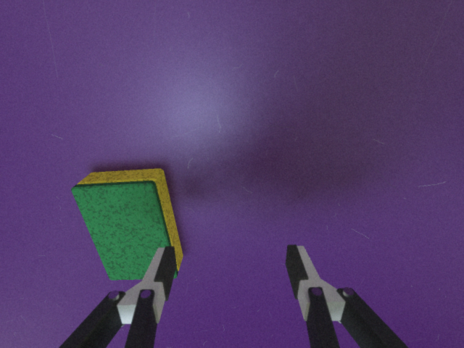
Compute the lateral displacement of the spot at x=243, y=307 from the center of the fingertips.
Taken left-right from the claw, the spot at x=243, y=307 is located 1.3 cm right.
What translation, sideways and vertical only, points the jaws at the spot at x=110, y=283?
Relative to where the gripper currently aims, the spot at x=110, y=283 lies 12.0 cm left and 9.3 cm down.
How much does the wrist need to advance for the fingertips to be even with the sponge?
Measured along the approach axis, the fingertips are short of the sponge by 3.1 cm.
